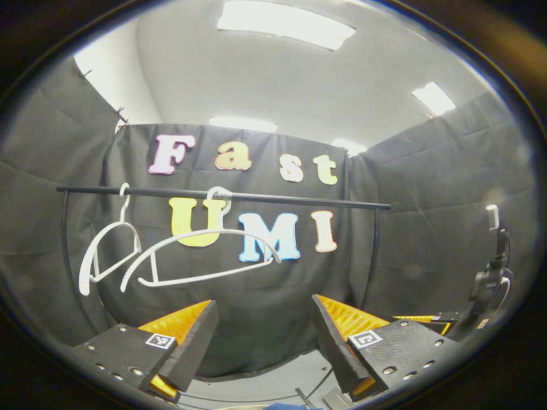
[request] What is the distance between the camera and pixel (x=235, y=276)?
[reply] around 36 inches
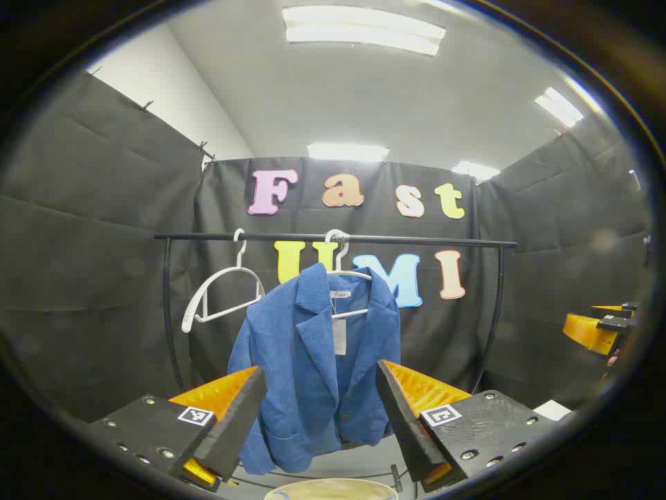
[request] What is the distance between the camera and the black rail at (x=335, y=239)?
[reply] around 19 inches
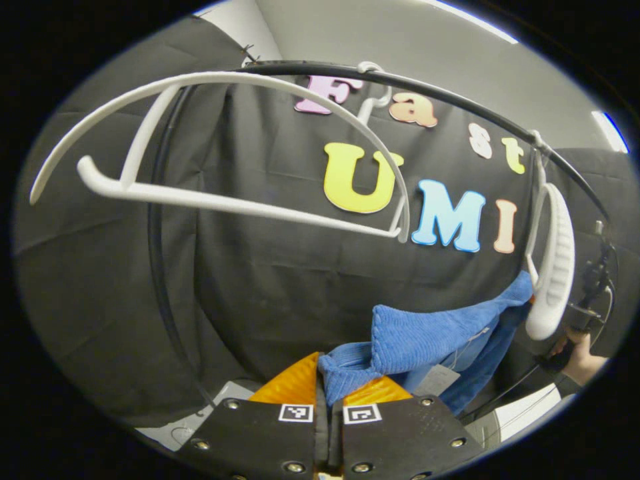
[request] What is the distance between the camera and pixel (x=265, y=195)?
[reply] around 32 inches
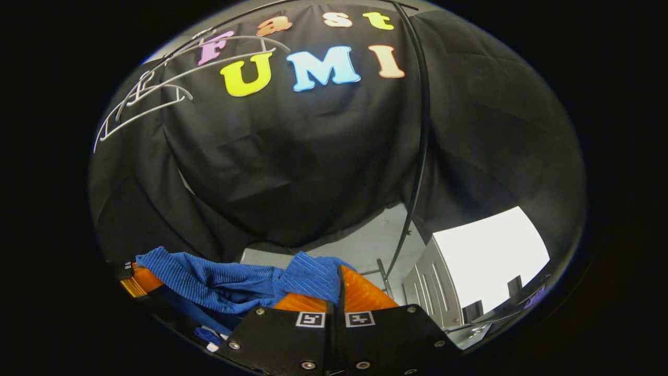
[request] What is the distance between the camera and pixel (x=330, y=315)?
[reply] around 3 inches
